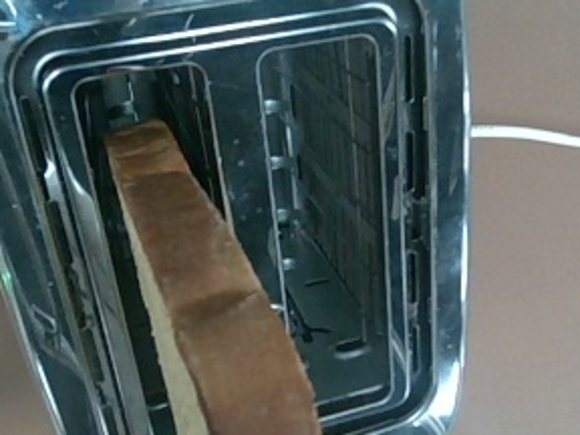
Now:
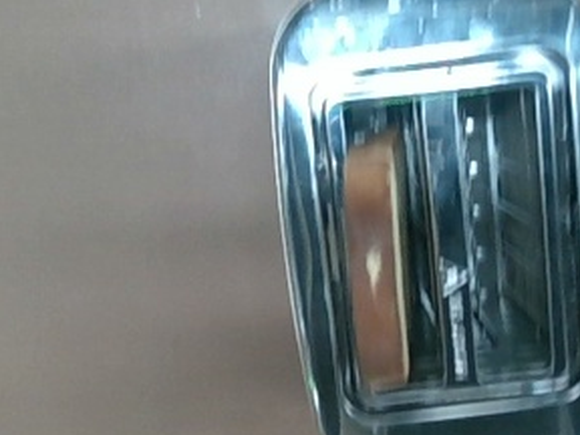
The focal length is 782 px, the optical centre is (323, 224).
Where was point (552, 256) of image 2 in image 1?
[389, 255]
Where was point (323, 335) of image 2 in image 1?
[82, 408]
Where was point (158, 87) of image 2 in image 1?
out of view
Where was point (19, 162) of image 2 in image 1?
out of view
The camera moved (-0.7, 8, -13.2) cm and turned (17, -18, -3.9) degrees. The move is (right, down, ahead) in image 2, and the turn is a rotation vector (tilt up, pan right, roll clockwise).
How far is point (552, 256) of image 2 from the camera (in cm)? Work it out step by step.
Same point in image 1: (389, 255)
Lens distortion: small
Without the rotation = (389, 255) rotated by (-17, 18, 3.9) degrees = (655, 527)
Disparity in y = 527 − 256 = 271 px
Pixels from centre = 527 − 224 = 303 px
Depth = (focal length × move down − pixels from centre × move ahead) ÷ disparity = (782 × 8 − 303 × (-13.2)) ÷ 271 = (6256 − (-3999.6)) ÷ 271 = 10255.6 ÷ 271 = 37.8 cm
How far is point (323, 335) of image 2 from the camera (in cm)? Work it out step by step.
Same point in image 1: (82, 408)
Lens distortion: small
Without the rotation = (82, 408) rotated by (-17, 18, 3.9) degrees = (303, 654)
Disparity in y = 654 − 335 = 319 px
Pixels from centre = 654 − 224 = 430 px
Depth = (focal length × move down − pixels from centre × move ahead) ÷ disparity = (782 × 8 − 430 × (-13.2)) ÷ 319 = (6256 − (-5676)) ÷ 319 = 11932 ÷ 319 = 37.4 cm
